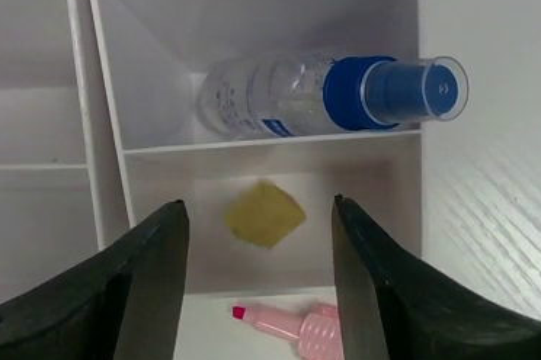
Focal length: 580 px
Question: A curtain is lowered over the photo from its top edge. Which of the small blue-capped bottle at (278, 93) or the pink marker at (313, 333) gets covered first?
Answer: the small blue-capped bottle

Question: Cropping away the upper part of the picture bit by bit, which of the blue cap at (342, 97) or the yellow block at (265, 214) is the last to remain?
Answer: the yellow block

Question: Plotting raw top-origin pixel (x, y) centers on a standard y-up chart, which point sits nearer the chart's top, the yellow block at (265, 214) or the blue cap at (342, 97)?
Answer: the yellow block

